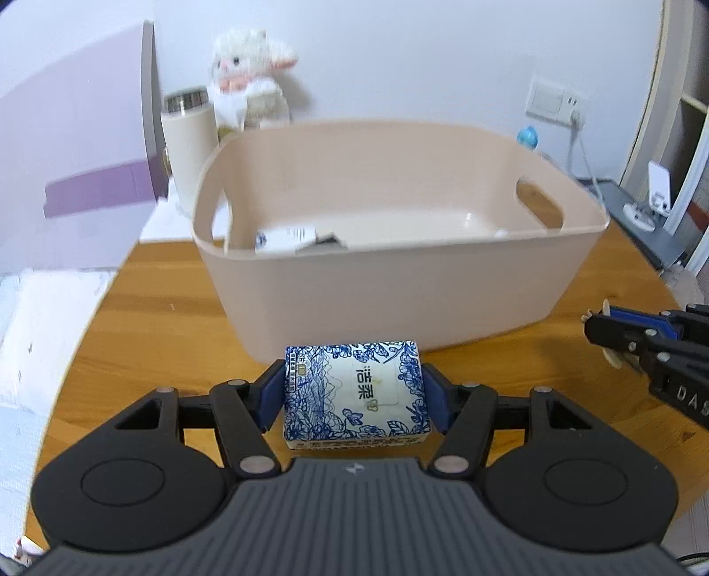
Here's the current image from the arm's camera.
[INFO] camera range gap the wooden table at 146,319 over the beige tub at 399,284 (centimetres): 8.7
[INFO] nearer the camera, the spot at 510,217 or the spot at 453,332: spot at 453,332
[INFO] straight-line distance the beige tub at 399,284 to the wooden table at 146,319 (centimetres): 23.4
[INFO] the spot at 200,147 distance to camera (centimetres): 32.3
